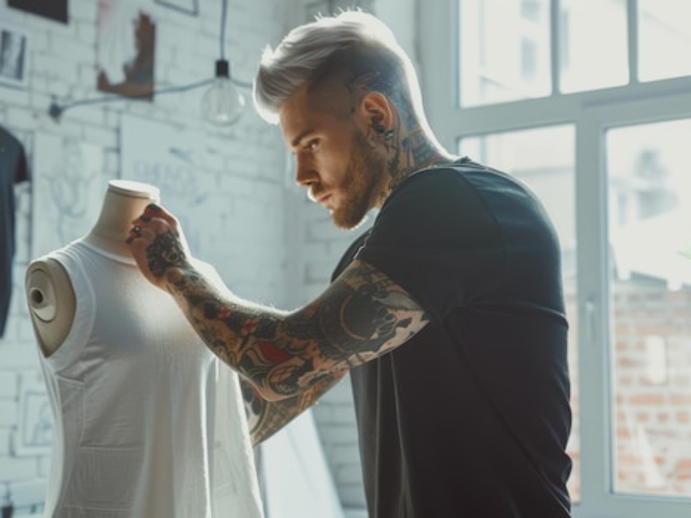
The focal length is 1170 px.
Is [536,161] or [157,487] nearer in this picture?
[157,487]

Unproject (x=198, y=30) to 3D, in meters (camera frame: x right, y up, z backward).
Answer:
(-0.56, 0.88, -4.46)

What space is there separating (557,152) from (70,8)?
2157mm

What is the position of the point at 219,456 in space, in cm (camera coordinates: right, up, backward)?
(-24, -38, -226)

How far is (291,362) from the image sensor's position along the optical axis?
1.81 metres

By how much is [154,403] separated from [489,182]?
75 centimetres

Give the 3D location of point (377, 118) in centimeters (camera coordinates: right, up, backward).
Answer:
(5, 24, -200)

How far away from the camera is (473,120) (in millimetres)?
4612

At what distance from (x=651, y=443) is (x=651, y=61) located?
136 centimetres

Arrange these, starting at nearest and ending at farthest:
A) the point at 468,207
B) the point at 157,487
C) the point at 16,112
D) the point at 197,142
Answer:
1. the point at 468,207
2. the point at 157,487
3. the point at 16,112
4. the point at 197,142

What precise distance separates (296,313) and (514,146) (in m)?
3.25

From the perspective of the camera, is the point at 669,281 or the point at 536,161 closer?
the point at 669,281

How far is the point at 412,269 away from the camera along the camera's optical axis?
1729mm

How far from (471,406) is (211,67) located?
2.98 metres

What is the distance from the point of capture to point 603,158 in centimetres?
426

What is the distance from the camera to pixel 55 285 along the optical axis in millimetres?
2074

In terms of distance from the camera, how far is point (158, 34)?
4.27 meters

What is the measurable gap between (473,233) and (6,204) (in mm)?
2176

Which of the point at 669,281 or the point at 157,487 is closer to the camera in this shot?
the point at 157,487

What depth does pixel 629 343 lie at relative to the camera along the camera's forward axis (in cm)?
423

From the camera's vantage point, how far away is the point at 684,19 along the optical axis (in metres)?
4.17

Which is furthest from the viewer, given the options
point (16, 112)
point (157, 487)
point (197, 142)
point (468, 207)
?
point (197, 142)

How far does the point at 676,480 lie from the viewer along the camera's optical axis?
161 inches
